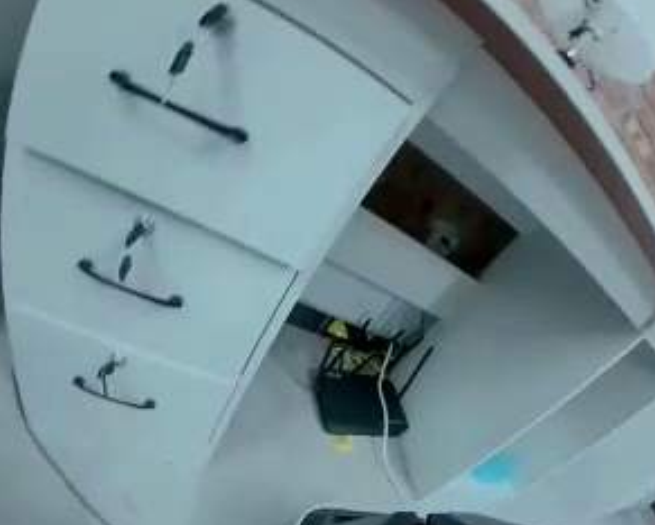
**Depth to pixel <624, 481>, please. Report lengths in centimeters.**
Roughly 78.8 cm from the viewpoint.

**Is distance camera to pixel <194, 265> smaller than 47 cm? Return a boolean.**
True

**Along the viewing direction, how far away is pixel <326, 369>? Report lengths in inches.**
Estimated at 34.7 in.

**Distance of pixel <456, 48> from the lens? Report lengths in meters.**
Roughly 0.253 m from the viewpoint.

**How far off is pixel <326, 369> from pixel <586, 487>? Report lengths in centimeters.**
About 117.5 cm apart.

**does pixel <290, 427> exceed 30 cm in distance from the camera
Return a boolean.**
True

